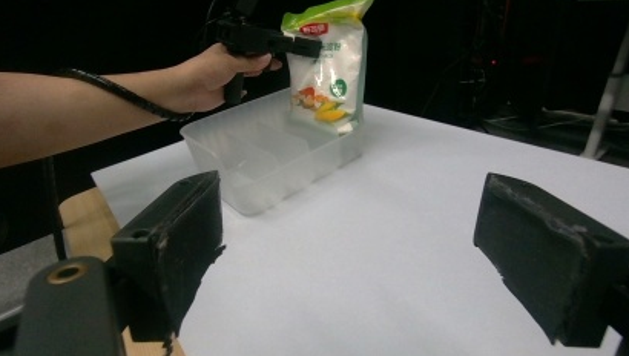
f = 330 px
range to the spot at <528, 327>: 25 centimetres.
distance between the spot at <223, 266> and the spot at <507, 13>: 210 centimetres.
larger camera distance the spot at <507, 13> or the spot at <88, 95>: The spot at <507, 13>.
the spot at <223, 266> to the spot at <546, 253> depth separation: 28 centimetres.
measured depth of the spot at <545, 94>: 150 centimetres.
the spot at <313, 164> depth value: 44 centimetres.
